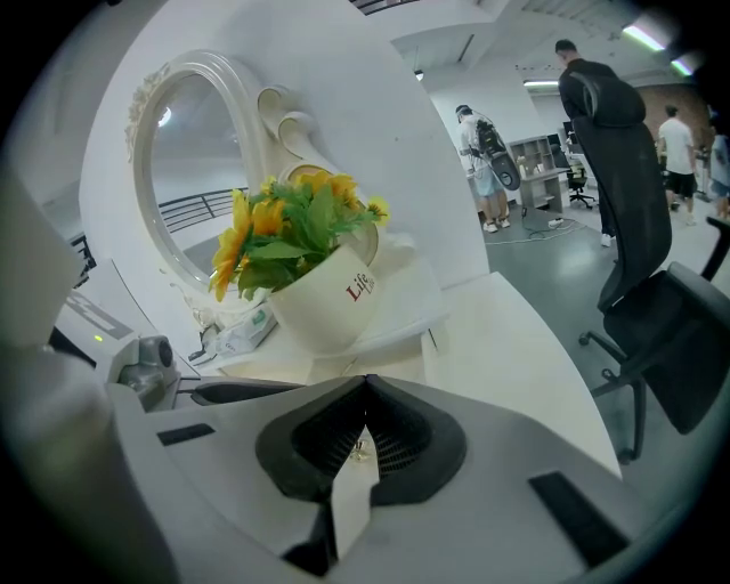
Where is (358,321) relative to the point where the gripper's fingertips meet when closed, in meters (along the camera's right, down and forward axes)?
(-0.001, -0.024, 0.056)

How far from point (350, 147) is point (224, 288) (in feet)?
0.791

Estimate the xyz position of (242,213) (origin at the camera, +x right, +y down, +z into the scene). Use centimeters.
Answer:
(-9.9, -6.1, 11.2)

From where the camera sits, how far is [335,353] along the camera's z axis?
0.165 m

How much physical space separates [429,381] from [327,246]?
14.2 cm

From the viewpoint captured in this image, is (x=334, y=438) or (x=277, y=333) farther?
(x=277, y=333)

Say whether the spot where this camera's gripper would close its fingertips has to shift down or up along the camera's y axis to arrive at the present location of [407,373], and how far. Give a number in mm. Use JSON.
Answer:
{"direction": "down", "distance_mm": 45}

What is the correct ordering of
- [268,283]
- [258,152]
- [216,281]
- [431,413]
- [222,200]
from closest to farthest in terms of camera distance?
[431,413]
[216,281]
[268,283]
[258,152]
[222,200]

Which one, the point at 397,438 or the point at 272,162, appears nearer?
the point at 397,438

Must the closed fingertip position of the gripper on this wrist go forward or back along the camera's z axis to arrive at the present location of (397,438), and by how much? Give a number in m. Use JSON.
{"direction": "back", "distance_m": 0.035}

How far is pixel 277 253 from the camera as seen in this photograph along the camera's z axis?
13.1cm

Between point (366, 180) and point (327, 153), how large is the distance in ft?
0.236

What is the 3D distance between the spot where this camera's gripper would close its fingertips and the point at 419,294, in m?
0.105

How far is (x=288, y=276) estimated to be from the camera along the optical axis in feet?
0.501

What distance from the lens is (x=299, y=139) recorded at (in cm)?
18.0

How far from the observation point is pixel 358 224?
0.171 meters

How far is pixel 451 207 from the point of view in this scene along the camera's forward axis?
9.09 inches

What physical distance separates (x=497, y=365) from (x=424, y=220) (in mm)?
215

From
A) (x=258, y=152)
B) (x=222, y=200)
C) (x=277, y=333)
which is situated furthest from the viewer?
(x=222, y=200)

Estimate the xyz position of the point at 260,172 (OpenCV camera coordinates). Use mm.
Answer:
(-149, -167, 192)

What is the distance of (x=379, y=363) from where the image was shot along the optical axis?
21.9 cm

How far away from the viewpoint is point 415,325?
146 millimetres

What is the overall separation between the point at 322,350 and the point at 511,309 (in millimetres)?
247

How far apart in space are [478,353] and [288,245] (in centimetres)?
23.2

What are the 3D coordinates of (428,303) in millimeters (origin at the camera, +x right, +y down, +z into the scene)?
(58, 12, 158)

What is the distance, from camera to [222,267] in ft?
0.344

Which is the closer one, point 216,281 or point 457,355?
point 216,281
